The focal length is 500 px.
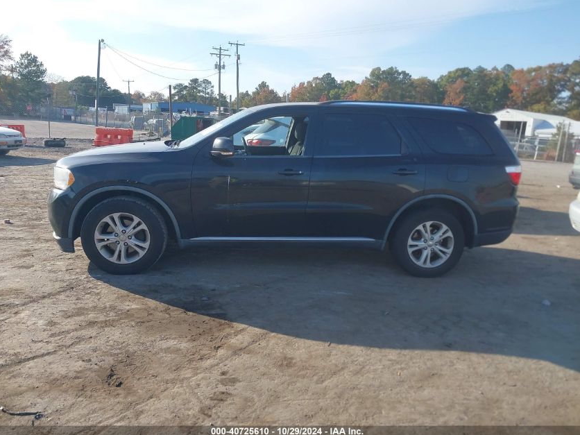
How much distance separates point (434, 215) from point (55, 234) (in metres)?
4.15

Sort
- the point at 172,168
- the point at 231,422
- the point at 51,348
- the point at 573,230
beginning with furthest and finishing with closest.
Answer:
the point at 573,230 → the point at 172,168 → the point at 51,348 → the point at 231,422

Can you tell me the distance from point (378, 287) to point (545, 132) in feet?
160

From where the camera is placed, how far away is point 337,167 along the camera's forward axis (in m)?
5.45

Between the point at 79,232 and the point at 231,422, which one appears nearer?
the point at 231,422

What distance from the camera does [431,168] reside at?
556cm

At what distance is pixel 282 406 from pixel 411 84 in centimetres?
4289

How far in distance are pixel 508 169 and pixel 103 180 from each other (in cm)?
447

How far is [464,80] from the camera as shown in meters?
57.8

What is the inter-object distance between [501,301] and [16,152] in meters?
18.6

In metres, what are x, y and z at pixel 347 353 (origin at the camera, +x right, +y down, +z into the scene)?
(0.45, 1.05, 3.84)

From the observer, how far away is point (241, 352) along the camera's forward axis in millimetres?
3788

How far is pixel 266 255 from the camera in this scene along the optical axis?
20.6 feet

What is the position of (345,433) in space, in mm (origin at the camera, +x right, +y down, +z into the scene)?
(324, 1251, 2891)

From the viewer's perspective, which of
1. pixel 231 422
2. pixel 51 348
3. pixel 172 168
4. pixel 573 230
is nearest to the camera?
pixel 231 422

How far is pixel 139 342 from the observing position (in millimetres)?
3886

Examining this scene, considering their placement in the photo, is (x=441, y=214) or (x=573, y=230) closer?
(x=441, y=214)

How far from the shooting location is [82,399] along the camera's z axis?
3.11 metres

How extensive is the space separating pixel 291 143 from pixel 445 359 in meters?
3.21

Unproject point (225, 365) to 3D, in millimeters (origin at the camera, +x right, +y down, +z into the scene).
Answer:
(-468, 1065, 3595)

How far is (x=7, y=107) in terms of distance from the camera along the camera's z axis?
2083 inches

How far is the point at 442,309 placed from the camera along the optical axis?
479 centimetres
